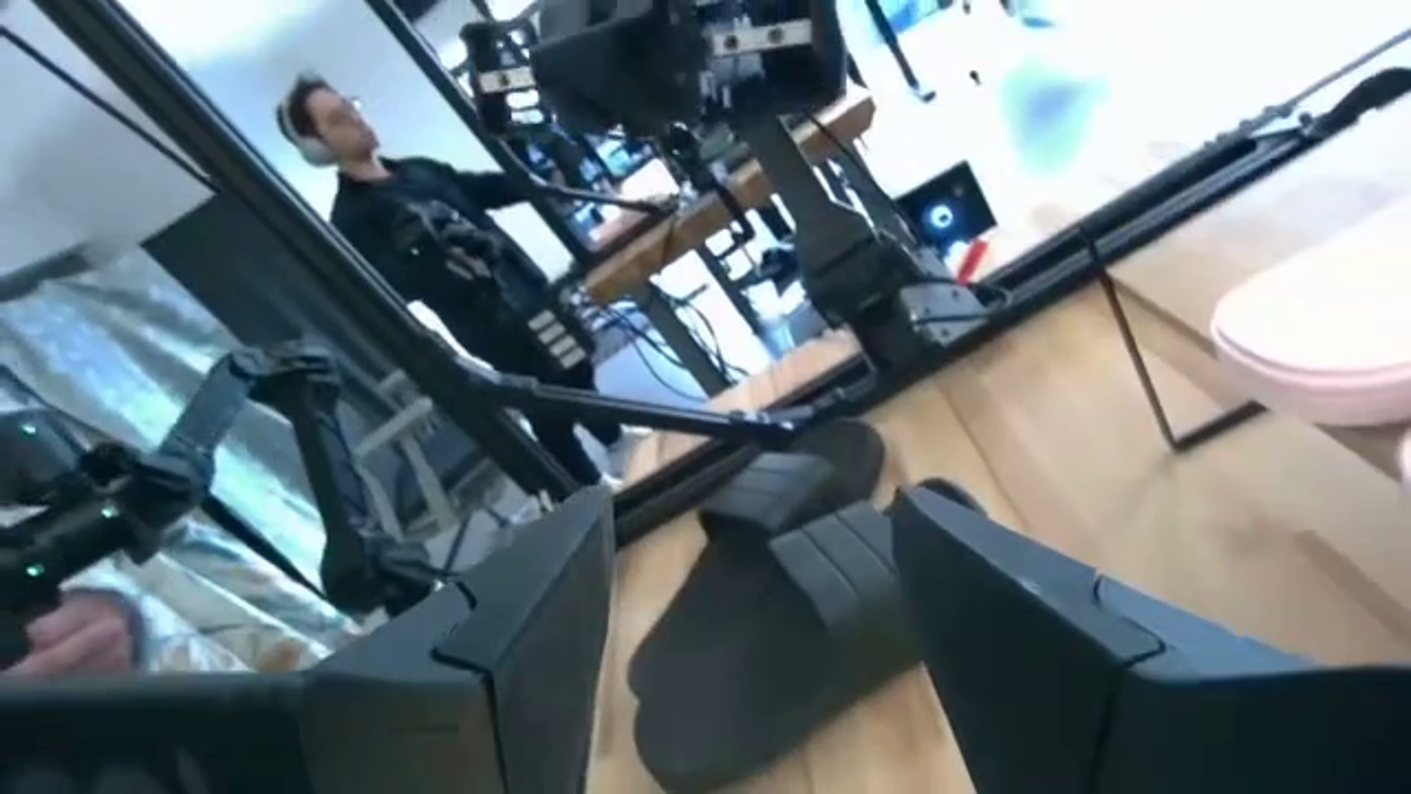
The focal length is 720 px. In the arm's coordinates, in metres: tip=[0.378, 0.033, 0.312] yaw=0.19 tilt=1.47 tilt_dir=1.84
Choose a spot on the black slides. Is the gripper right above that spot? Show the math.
Black slides: pixel (772, 578)
Where the gripper would land: below the image
Gap right in the image ~ -0.131 m
Gap up in the image ~ 0.297 m
Image right, in the arm's axes = (cos(yaw), sin(yaw)) = (cos(0.19), sin(0.19)) = (0.982, 0.189)
Image up, in the arm's axes = (-sin(yaw), cos(yaw)) = (-0.189, 0.982)
Move = gap right * image right + gap up * image up = -0.131 * (0.982, 0.189) + 0.297 * (-0.189, 0.982) = (-0.185, 0.267) m
Target = tip + move = (0.378, 0.033) + (-0.185, 0.267) = (0.193, 0.300) m
Length of the move = sqrt((-0.185)**2 + 0.267**2) = 0.325 m
Lined up (within 0.02 m)? 0.325 >= 0.02, so no
